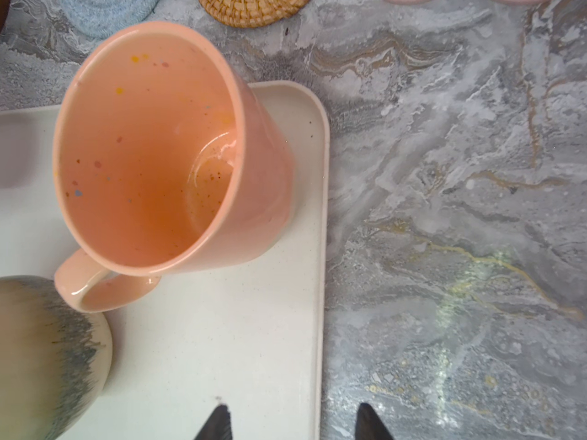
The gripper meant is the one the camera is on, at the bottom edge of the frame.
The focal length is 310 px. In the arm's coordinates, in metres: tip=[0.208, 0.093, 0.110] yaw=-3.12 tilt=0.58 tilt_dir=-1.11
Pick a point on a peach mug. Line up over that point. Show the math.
Peach mug: at (174, 160)
Going straight down, the gripper lands at: (332, 341)
Error right in the image ≈ -0.091 m
Error up in the image ≈ 0.106 m
Image right, in the arm's axes = (cos(yaw), sin(yaw)) = (cos(-3.12), sin(-3.12)) = (-1.000, -0.022)
Image up, in the arm's axes = (-sin(yaw), cos(yaw)) = (0.022, -1.000)
Move = error right × image right + error up × image up = -0.091 × (-1.000, -0.022) + 0.106 × (0.022, -1.000) = (0.093, -0.104) m
Target = tip + move = (0.208, 0.093) + (0.093, -0.104) = (0.301, -0.011) m
Length of the move = √(0.093² + (-0.104)²) = 0.140 m
Lined up already (within 0.02 m)? 0.140 ≥ 0.02, so no
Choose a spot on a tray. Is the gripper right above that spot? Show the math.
Tray: at (220, 339)
Going straight down, the gripper lands at: (332, 341)
Error right in the image ≈ -0.075 m
Error up in the image ≈ -0.001 m
Image right, in the arm's axes = (cos(yaw), sin(yaw)) = (cos(-3.12), sin(-3.12)) = (-1.000, -0.022)
Image up, in the arm's axes = (-sin(yaw), cos(yaw)) = (0.022, -1.000)
Move = error right × image right + error up × image up = -0.075 × (-1.000, -0.022) + (-0.001) × (0.022, -1.000) = (0.075, 0.003) m
Target = tip + move = (0.208, 0.093) + (0.075, 0.003) = (0.283, 0.096) m
Length of the move = √(0.075² + 0.003²) = 0.075 m
Lined up (within 0.02 m)? 0.075 ≥ 0.02, so no
